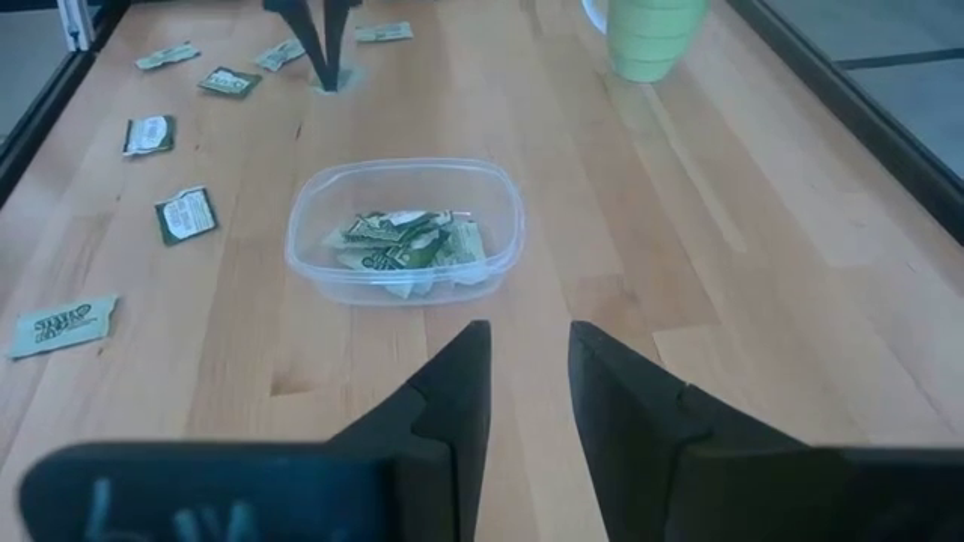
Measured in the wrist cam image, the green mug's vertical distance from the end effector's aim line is 10.5 centimetres up.
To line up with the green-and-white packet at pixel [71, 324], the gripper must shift left.
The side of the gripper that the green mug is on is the right.
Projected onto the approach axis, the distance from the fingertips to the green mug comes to 37.3 centimetres.
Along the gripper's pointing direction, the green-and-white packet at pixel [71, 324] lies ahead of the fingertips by 18.5 centimetres.
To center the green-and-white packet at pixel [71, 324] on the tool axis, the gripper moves 27.6 centimetres left and 8.7 centimetres down.
